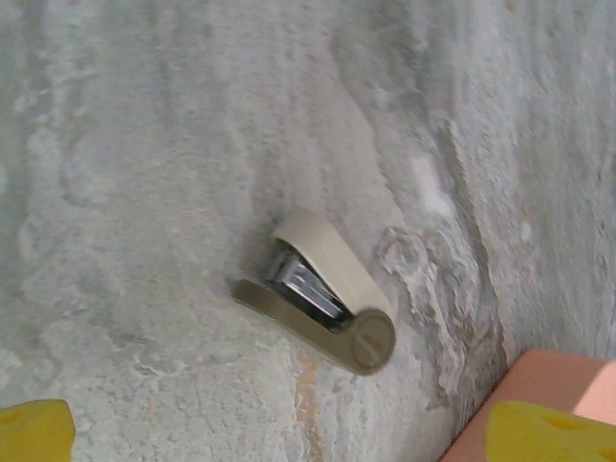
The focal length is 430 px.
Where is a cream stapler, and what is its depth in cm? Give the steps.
Location: (318, 292)
Opposite edges: (278, 258), (394, 331)
Apparent size = sqrt((394 - 278)^2 + (331 - 258)^2) = 137 px
True size ≈ 5.4 cm
Distance from the camera = focal length * true size / apparent size = 430 * 5.4 / 137 = 16.9 cm
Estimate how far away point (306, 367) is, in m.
0.183
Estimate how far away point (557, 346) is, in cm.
27.5
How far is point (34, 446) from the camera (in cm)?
8.0
